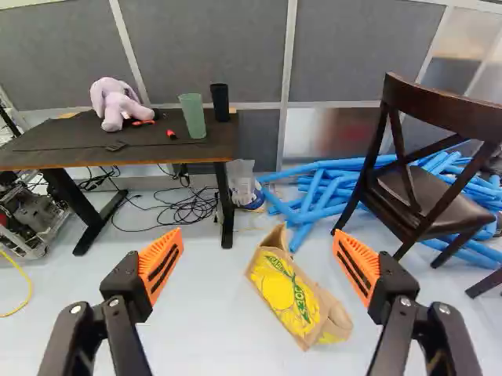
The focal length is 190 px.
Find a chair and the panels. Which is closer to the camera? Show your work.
Chair: pixel (452, 110), depth ≈ 46.5 cm
Panels: pixel (212, 46), depth ≈ 96.3 cm
Depths: 46.5 < 96.3
Closer: chair
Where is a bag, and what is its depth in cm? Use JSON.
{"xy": [289, 293], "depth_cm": 78.8}
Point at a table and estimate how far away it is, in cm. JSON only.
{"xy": [59, 144], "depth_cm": 76.9}
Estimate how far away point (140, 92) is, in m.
1.055
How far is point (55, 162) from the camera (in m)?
0.672
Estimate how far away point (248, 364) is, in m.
0.729
